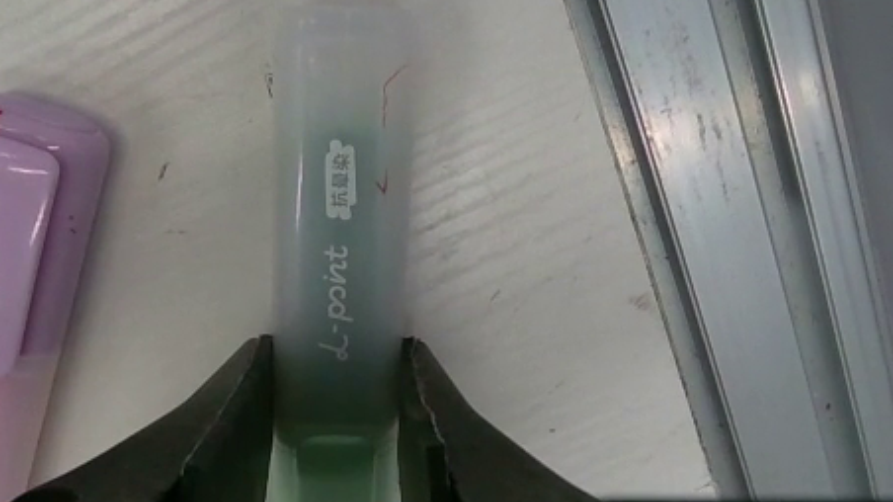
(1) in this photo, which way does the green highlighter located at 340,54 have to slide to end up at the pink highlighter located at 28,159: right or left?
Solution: Left.
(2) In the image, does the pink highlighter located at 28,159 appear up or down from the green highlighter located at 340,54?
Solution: Down.
